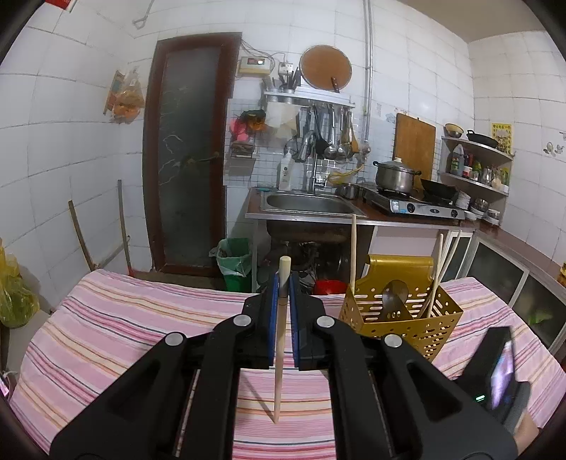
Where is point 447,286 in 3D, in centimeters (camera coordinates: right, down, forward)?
(42.6, 15.8, 43.3)

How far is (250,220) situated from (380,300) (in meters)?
1.311

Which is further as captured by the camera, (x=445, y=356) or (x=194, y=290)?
(x=194, y=290)

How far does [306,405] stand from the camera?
0.652 feet

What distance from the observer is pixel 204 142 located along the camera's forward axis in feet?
4.347

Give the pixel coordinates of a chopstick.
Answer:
(279,353)

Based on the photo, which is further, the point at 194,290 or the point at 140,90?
the point at 140,90

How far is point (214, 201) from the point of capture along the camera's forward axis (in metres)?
1.468

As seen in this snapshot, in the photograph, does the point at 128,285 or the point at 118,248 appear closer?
the point at 128,285

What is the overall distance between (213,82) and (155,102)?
448 millimetres

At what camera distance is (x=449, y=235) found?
3.513ft

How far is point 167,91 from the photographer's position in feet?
3.816

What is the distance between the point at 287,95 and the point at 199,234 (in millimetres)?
1140

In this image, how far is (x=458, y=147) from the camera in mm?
1309

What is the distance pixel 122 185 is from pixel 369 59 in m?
2.094

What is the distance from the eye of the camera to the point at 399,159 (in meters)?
1.159

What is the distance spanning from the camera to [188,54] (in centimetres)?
107.8

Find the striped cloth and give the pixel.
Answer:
[106, 329]

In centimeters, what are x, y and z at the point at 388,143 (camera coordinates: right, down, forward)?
(78.6, -61.4, 141.5)
